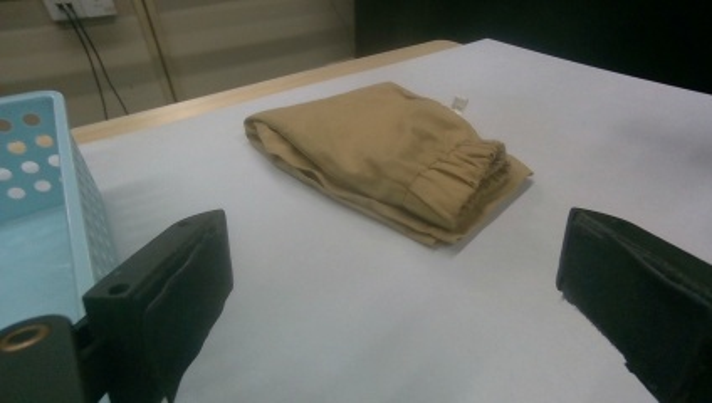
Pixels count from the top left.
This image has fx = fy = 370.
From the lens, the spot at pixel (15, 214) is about 259 mm away.
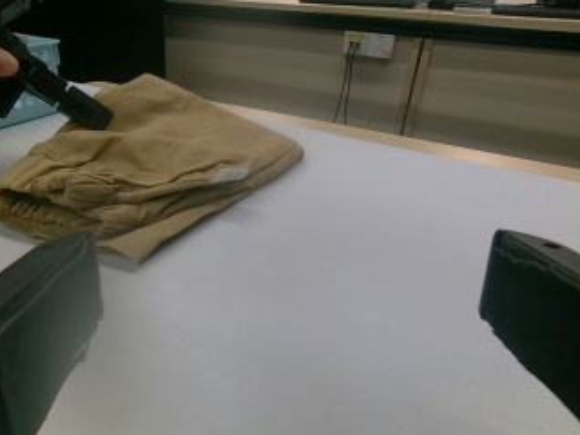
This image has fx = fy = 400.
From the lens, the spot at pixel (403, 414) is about 168 mm away.
